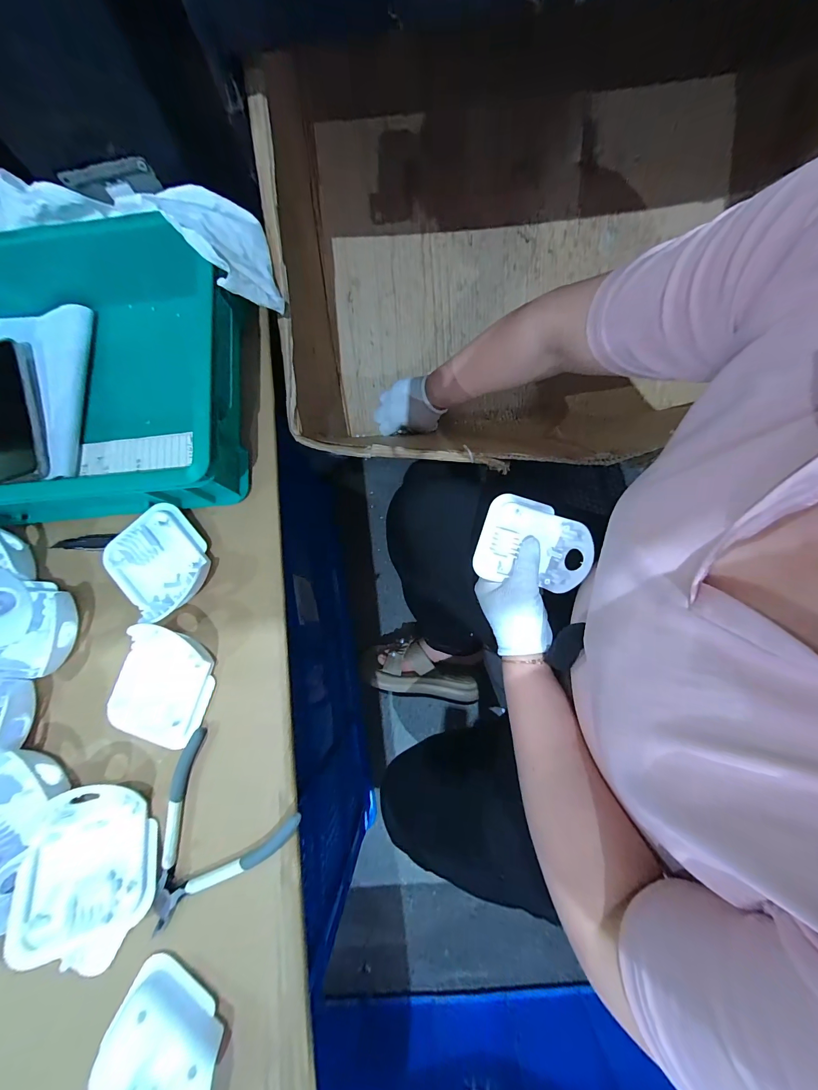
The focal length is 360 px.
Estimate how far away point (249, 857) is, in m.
0.286
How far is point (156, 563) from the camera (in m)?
0.318
